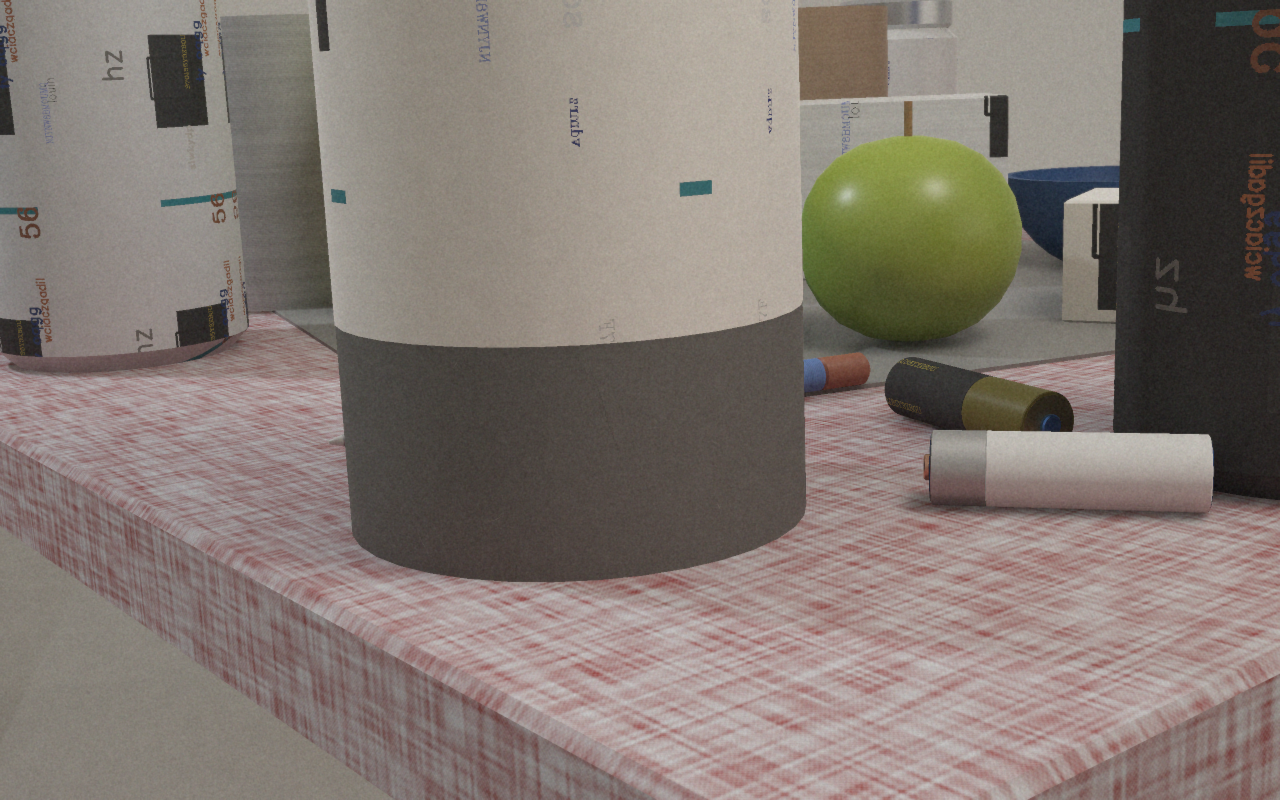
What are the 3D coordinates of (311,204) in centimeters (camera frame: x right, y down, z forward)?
(-12.2, -7.3, 57.0)

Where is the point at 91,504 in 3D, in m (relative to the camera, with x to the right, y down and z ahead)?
(-0.121, 0.023, 0.337)

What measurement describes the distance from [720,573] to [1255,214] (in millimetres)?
115

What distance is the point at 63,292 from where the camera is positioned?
0.457 meters

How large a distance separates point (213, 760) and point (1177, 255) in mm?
1870

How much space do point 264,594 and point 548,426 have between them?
0.061m

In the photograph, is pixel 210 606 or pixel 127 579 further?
pixel 127 579

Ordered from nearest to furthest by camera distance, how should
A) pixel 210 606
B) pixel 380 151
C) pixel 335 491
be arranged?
pixel 380 151
pixel 210 606
pixel 335 491

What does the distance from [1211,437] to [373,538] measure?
156mm

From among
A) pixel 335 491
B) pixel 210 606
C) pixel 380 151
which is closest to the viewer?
pixel 380 151

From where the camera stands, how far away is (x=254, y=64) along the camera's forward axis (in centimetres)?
55.4

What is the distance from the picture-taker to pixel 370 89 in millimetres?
250

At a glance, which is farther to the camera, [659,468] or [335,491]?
[335,491]

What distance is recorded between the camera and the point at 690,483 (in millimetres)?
258

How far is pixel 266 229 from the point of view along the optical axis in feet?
1.858

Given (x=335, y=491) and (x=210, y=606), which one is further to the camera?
(x=335, y=491)

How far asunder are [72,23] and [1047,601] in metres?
0.335

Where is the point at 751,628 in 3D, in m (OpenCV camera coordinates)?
(0.017, 0.035, 0.231)

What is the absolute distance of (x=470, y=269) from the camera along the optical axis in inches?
9.73

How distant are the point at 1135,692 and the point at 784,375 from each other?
0.091 meters

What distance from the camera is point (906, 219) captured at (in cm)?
42.3

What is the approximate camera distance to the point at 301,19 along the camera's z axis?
21.94 inches

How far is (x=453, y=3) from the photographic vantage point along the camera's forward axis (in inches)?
9.39
